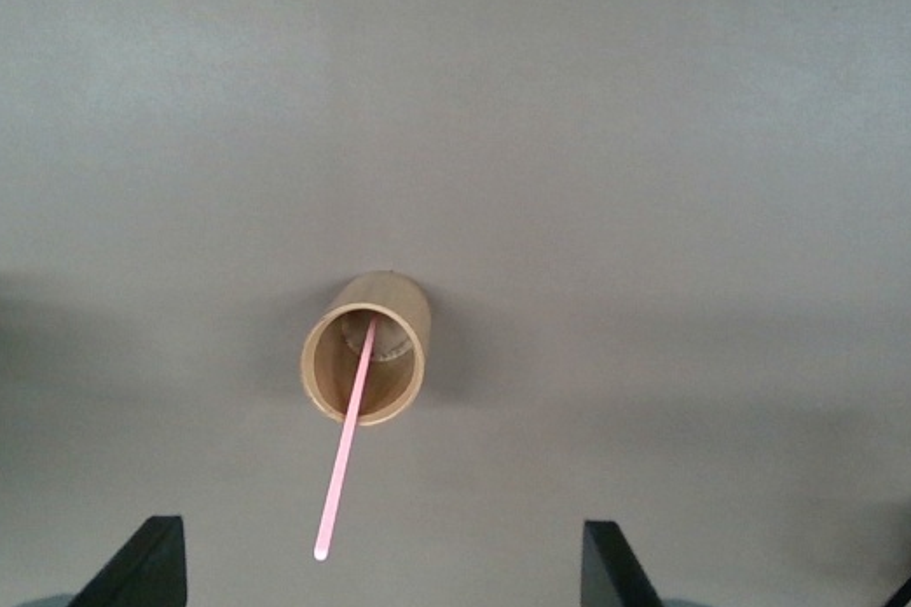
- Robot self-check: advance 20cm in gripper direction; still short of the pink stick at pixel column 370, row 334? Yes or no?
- Yes.
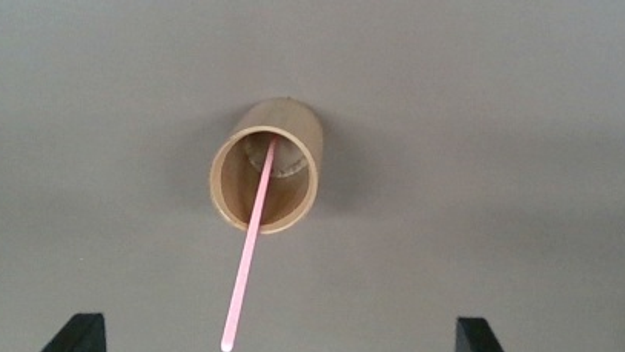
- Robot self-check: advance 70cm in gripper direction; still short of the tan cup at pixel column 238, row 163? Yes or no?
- No.
